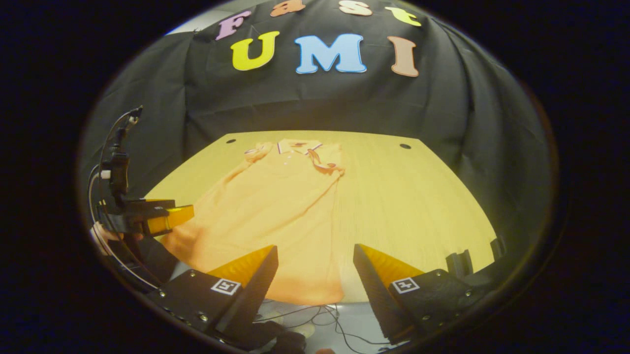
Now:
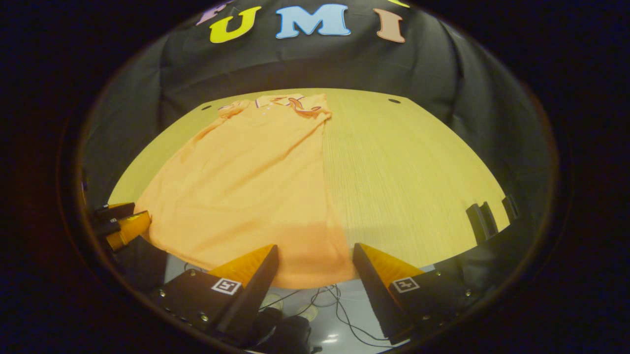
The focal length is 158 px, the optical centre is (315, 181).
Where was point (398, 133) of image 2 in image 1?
[401, 189]
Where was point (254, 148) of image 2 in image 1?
[278, 201]
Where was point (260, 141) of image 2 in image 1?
[283, 196]
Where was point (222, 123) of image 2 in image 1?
[248, 167]
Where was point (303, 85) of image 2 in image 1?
[322, 127]
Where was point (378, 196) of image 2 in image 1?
hidden
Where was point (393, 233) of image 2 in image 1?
hidden
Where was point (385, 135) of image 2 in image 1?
[388, 192]
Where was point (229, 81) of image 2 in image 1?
[253, 116]
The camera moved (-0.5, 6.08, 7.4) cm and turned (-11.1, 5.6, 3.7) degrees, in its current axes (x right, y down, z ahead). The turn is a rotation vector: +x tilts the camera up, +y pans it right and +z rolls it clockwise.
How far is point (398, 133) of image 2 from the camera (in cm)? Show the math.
Same point in image 1: (401, 189)
Lens distortion: too large to triangulate
Depth ≈ 31.3 cm
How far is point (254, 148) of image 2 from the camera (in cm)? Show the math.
Same point in image 1: (278, 201)
Lens distortion: too large to triangulate
Depth ≈ 26.4 cm
